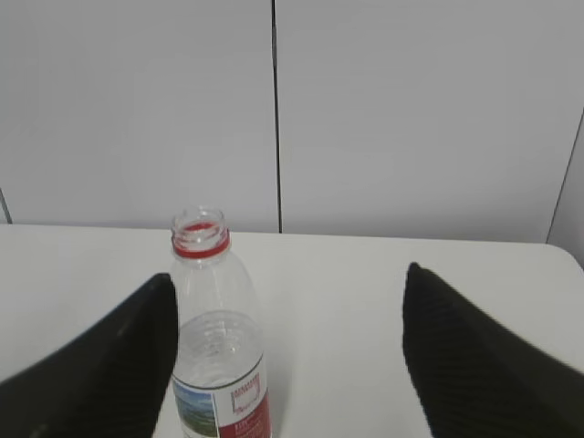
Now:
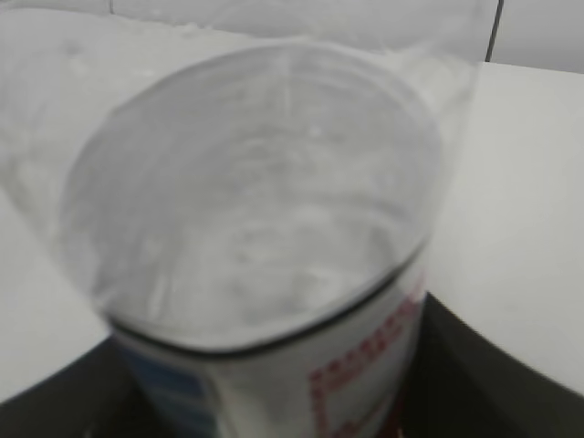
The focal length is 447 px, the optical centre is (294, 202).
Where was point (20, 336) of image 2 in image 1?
out of view
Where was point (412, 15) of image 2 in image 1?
[233, 207]
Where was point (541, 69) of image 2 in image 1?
[307, 234]
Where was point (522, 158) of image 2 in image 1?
[295, 296]
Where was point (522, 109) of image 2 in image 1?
[296, 264]
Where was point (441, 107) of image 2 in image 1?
[254, 269]
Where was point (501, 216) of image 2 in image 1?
[284, 333]
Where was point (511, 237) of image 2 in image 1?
[288, 344]
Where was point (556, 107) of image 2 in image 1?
[313, 260]
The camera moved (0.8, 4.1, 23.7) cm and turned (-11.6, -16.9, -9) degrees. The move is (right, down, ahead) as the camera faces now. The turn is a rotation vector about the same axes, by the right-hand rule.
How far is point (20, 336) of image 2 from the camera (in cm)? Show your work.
Same point in image 1: out of view, so can't triangulate
Depth by eye ≈ 19.3 cm
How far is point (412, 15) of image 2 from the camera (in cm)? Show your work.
Same point in image 1: (233, 207)
Lens distortion: small
Without the rotation = (233, 207) rotated by (11.6, 16.9, 9) degrees = (373, 116)
Disparity in y = 116 - 15 = 101 px
Pixels from centre = 116 - 202 = -86 px
Depth = (focal length × move down - pixels from centre × move ahead) / disparity = (447 × 4.1 - (-86) × 23.7) / 101 = (1832.7 - (-2038.2)) / 101 = 3870.9 / 101 = 38.3 cm
